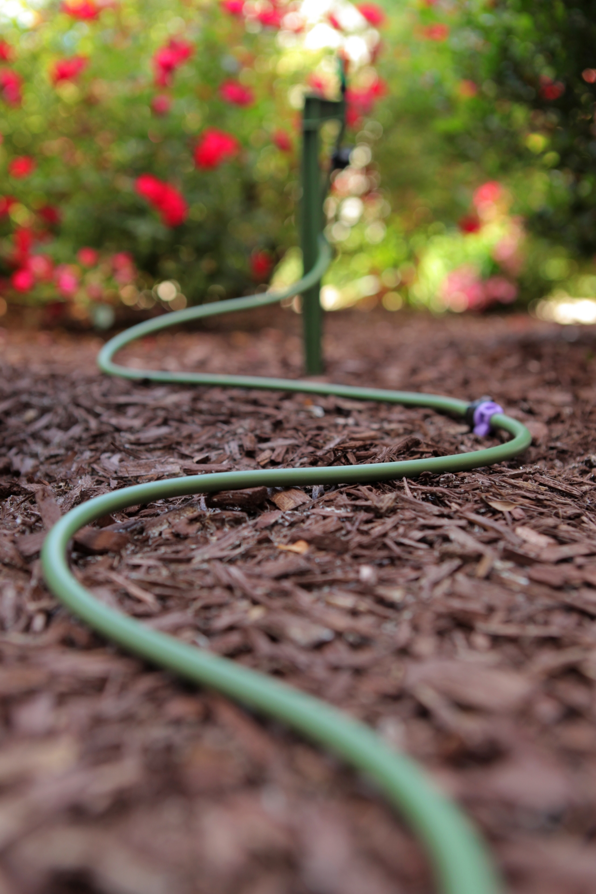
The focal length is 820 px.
object width the green metal stake at (x=314, y=222): 2.1cm
the green metal stake at (x=314, y=222) depth (from camera): 80.7cm
